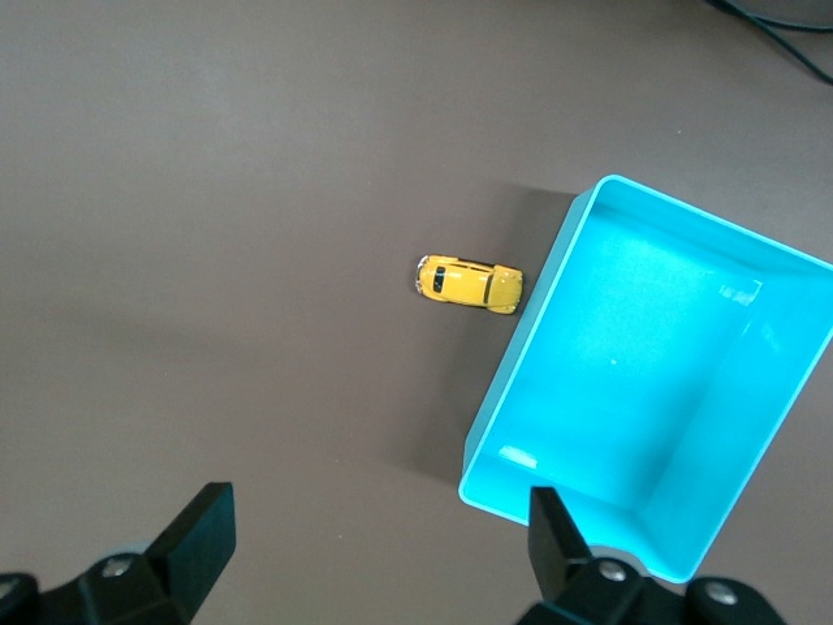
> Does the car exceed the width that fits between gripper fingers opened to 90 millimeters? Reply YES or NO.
NO
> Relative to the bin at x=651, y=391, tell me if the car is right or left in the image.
left
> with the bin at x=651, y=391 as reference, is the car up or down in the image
up
